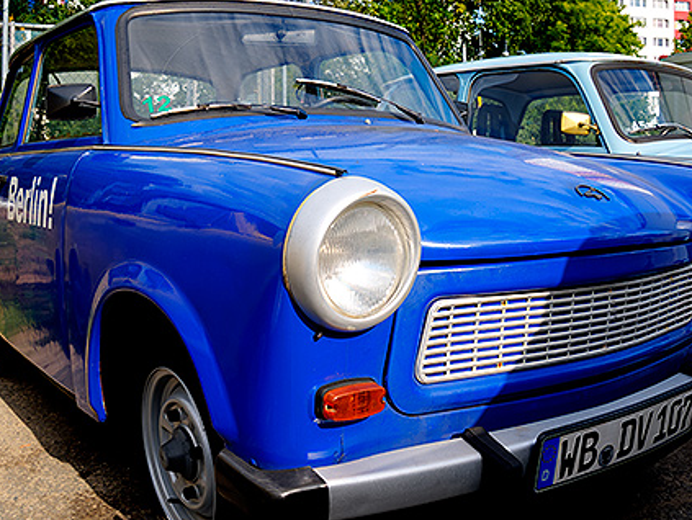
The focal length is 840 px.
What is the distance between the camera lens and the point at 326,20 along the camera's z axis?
11.6ft

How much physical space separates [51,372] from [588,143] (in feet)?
10.9

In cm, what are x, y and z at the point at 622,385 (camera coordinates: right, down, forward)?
(81, 37, 245)

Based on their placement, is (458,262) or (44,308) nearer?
(458,262)

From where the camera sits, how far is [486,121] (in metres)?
5.60

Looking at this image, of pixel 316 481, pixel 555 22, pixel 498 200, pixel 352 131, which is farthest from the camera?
pixel 555 22

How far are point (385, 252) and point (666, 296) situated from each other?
1152 mm

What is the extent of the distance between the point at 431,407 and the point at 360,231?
1.54 feet

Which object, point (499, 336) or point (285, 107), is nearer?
point (499, 336)

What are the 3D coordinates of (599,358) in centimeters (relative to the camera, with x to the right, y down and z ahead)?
(71, 28, 236)

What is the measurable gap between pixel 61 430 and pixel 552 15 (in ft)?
147

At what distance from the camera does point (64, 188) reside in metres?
3.04

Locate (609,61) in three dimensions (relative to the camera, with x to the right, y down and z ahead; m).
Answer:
(1.63, -1.23, 5.19)

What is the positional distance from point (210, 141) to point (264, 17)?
2.44 ft

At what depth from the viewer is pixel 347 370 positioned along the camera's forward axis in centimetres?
194

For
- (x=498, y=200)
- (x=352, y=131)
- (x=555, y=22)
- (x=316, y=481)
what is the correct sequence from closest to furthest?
(x=316, y=481), (x=498, y=200), (x=352, y=131), (x=555, y=22)

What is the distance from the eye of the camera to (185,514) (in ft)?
8.39

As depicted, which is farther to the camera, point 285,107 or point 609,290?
point 285,107

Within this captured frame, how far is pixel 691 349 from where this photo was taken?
2802mm

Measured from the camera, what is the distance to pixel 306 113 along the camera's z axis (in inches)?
125

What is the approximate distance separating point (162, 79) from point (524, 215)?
152 centimetres

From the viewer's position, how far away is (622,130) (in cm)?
495

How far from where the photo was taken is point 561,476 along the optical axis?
7.07 feet
